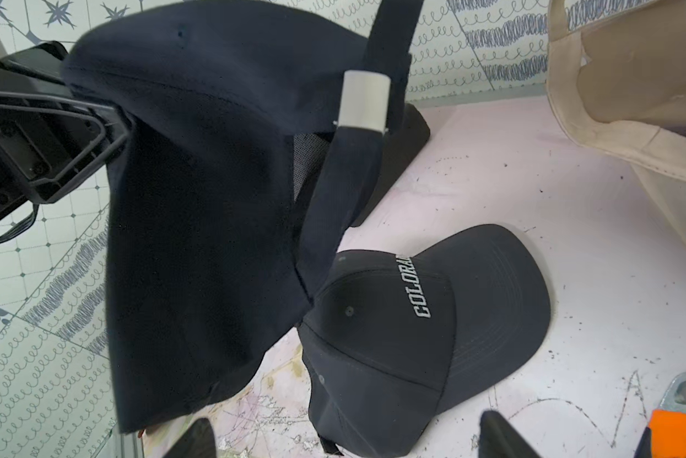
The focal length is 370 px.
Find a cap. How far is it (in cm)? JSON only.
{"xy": [418, 330], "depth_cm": 31.2}
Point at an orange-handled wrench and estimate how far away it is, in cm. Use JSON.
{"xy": [682, 429], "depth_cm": 21.2}
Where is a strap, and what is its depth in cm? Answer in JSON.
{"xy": [388, 57], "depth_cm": 13.5}
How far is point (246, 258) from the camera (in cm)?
17.0
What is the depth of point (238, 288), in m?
0.171
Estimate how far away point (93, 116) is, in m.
0.174
